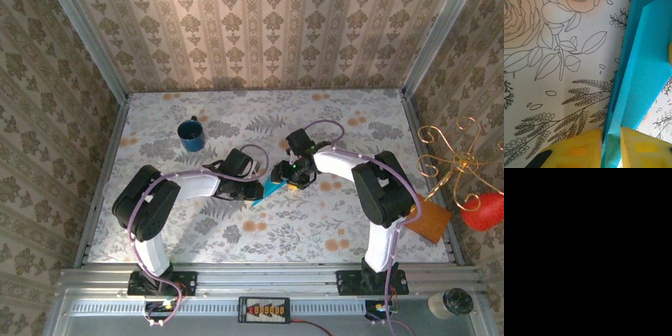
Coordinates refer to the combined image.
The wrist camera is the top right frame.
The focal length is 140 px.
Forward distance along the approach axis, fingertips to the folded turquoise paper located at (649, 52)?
Around 2.0 cm
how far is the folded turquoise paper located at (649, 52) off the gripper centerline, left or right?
Right: 2.5 cm
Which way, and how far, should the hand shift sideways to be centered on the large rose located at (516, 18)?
Left: 4.5 cm
